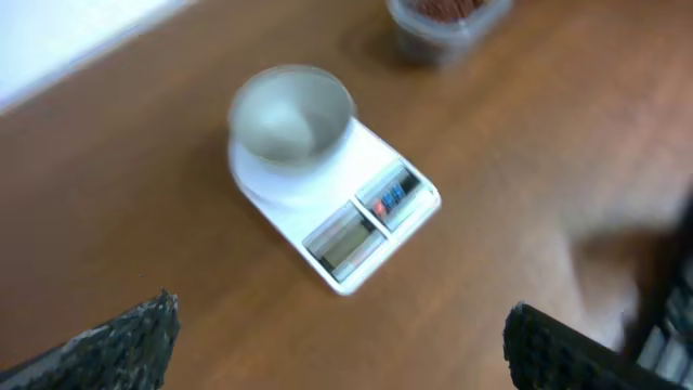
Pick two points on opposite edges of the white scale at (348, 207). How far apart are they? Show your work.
Actual span ~ 15.3 cm
Edges: (278, 229), (375, 135)
Span in pixels = sqrt((375 - 278)**2 + (229 - 135)**2) = 135 px
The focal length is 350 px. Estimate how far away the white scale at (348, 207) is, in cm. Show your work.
Distance from the camera = focal length * actual span / span in pixels = 350 * 15.3 / 135 = 39.7 cm
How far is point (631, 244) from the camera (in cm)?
36.7
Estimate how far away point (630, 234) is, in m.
0.372
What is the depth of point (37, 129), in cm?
45.4
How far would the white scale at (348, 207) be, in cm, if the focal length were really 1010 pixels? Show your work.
Distance from the camera = focal length * actual span / span in pixels = 1010 * 15.3 / 135 = 114.5 cm
